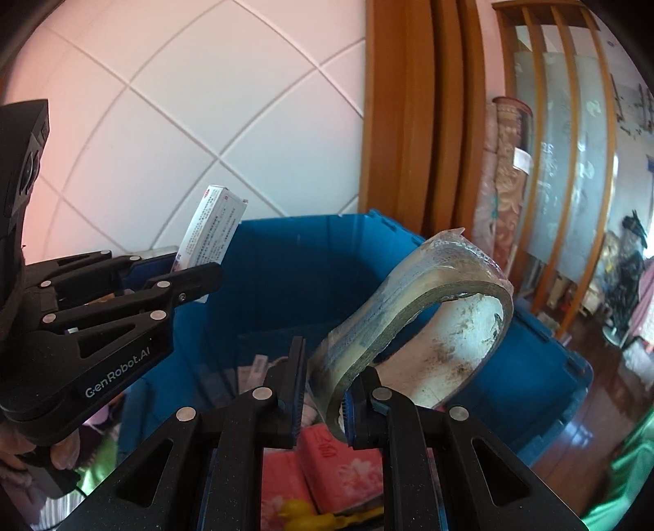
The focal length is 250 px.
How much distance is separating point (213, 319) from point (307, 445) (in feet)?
0.84

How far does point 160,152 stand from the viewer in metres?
0.56

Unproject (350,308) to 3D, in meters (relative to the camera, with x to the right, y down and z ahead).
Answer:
(0.078, 0.081, 0.683)

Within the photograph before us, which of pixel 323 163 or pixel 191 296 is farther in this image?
pixel 323 163

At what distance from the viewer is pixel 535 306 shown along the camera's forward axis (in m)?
0.95

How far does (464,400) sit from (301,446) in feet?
0.79

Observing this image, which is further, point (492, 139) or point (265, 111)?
point (492, 139)

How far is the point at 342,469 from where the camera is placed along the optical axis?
222 mm

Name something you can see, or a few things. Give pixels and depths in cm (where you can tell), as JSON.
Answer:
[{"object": "ointment box", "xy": [211, 227], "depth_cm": 13.7}, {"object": "yellow toy", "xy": [294, 513]}, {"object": "blue crate", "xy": [286, 262], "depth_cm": 57.6}]

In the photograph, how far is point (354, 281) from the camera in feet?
2.13

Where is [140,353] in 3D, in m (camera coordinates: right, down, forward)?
(-0.063, 0.026, 0.068)

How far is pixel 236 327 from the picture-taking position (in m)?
0.61

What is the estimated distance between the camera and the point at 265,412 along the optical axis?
0.07m

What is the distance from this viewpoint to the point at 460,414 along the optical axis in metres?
0.06

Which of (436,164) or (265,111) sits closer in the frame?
(265,111)

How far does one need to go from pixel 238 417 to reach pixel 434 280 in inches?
2.87

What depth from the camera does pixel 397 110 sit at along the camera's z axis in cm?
61.0

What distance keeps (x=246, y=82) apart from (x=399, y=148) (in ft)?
1.64
